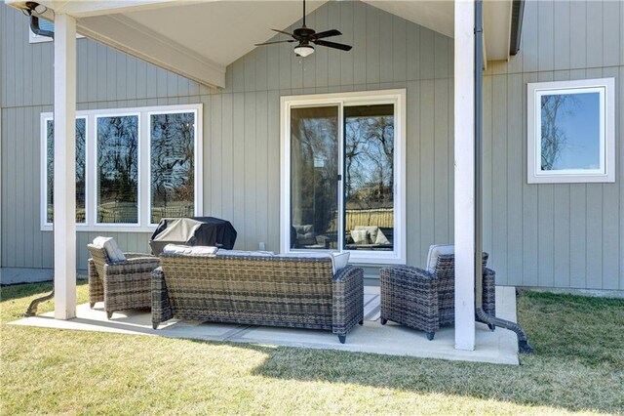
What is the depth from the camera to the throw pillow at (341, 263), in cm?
411.3
